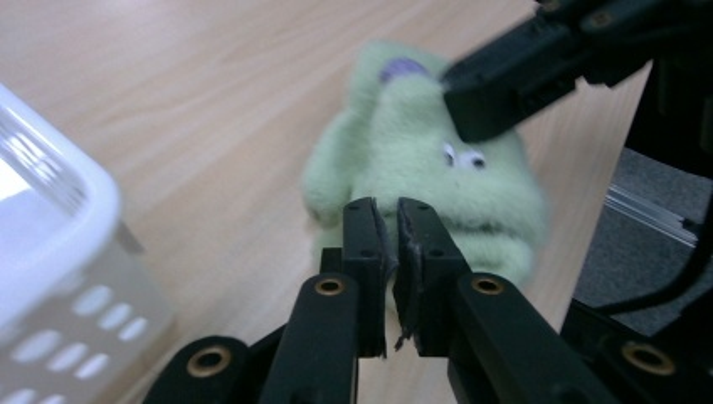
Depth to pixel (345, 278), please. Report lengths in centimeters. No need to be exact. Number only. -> 7
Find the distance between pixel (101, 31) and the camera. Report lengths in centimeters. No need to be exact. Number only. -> 26
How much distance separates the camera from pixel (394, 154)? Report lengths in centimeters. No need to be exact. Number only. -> 13
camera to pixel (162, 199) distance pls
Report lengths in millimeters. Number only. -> 184
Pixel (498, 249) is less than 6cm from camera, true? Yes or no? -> No.
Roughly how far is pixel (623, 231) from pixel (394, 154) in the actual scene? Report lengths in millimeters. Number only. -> 1256
